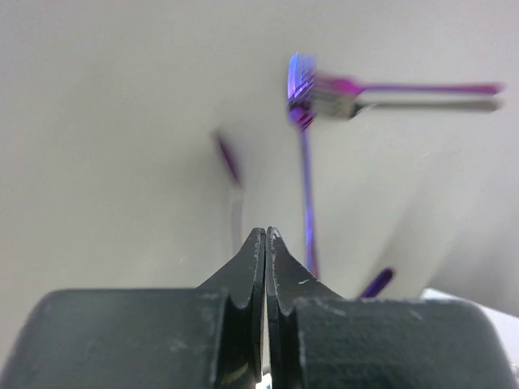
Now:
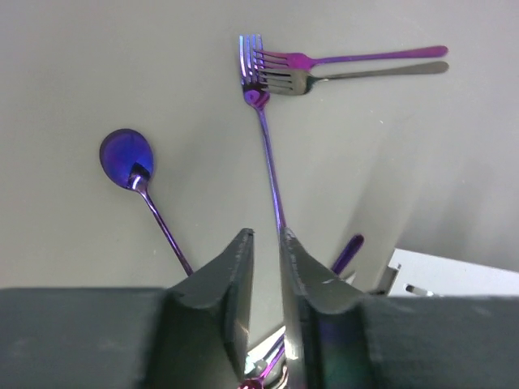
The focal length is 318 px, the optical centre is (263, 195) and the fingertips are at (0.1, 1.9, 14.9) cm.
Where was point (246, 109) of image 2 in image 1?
[289, 127]
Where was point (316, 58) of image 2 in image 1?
[368, 83]
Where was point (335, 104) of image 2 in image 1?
[380, 132]
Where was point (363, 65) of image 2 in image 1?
[415, 95]
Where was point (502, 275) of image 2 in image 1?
out of view
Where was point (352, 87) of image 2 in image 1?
[400, 117]
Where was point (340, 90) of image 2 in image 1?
[387, 119]
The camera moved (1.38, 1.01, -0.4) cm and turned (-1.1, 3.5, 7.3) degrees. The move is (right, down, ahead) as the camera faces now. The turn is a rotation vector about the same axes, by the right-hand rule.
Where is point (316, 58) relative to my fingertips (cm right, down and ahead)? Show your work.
Match in image 1: (368, 83)
Lens distortion: small
Without the rotation = (368, 83) rotated by (1.1, -3.5, -7.3) degrees = (332, 67)
Shift in x = 332 - 316 = 16 px
Pixels from centre = 332 - 263 = 69 px
Depth = (focal length · move right - pixels from centre · move ahead) / shift = (318 · 1.38 - 69 · (-0.4)) / 16 = (438.84 - (-27.6)) / 16 = 466.44 / 16 = 29.2 cm
Right of the camera = (x - centre x) · depth / focal length = (316 - 263) · 29.2 / 318 = 4.9 cm
Down from the camera = (y - centre y) · depth / focal length = (58 - 195) · 29.2 / 318 = -12.6 cm
Offset = (right, down, depth) - fingertips = (4.9, -12.6, 29.2) - (0.1, 1.9, 14.9) = (4.8, -14.5, 14.3) cm
Would closing now pinch that exact spot? no
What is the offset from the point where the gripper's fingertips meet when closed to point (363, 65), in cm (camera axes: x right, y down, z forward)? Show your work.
Match in image 1: (415, 95)
Lens distortion: small
Without the rotation = (415, 95) rotated by (1.1, -3.5, -7.3) degrees = (379, 74)
Shift in x = 379 - 363 = 16 px
Pixels from centre = 379 - 263 = 116 px
Depth = (focal length · move right - pixels from centre · move ahead) / shift = (318 · 1.38 - 116 · (-0.4)) / 16 = (438.84 - (-46.4)) / 16 = 485.24 / 16 = 30.3 cm
Right of the camera = (x - centre x) · depth / focal length = (363 - 263) · 30.3 / 318 = 9.5 cm
Down from the camera = (y - centre y) · depth / focal length = (65 - 195) · 30.3 / 318 = -12.4 cm
Offset = (right, down, depth) - fingertips = (9.5, -12.4, 30.3) - (0.1, 1.9, 14.9) = (9.4, -14.3, 15.4) cm
Would closing now pinch that exact spot? no
